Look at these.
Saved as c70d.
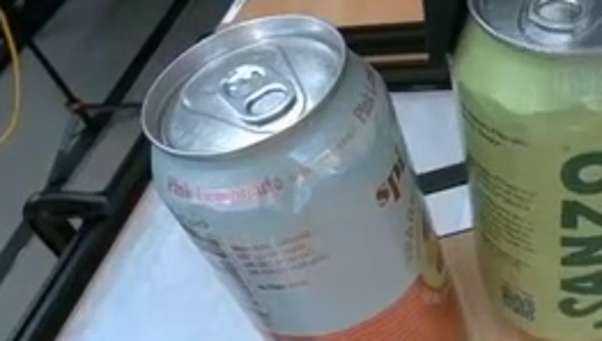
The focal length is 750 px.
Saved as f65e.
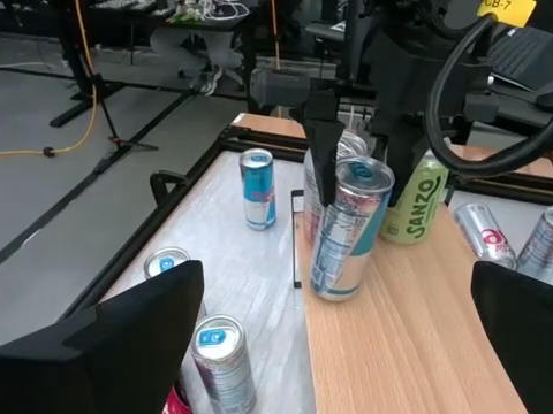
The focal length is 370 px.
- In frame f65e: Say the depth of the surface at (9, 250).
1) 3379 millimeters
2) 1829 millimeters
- 2
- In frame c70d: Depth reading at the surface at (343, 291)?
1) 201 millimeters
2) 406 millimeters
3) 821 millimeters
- 1
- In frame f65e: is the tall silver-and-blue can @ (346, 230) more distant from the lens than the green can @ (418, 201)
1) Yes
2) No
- 2
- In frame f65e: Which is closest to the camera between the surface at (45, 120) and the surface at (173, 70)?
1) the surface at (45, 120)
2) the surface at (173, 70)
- 1
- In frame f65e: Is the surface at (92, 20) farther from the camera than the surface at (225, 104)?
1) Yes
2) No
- 2
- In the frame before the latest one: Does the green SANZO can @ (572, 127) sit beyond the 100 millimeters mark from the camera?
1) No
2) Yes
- 2
